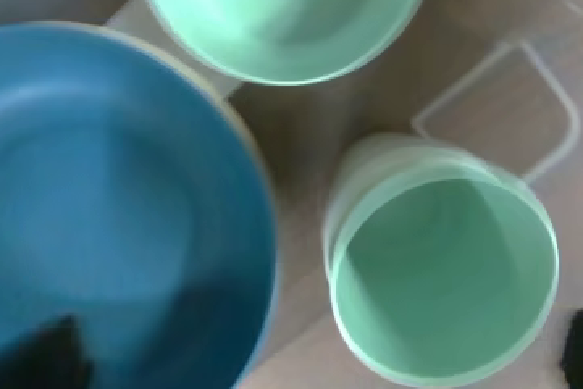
How far in front of the tool tip does the blue bowl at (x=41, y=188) sit along the gripper's axis, ignoring sideways offset (centimeters)? Digits only.

16.5

Do I correct left or right to get aligned with the blue bowl?

left

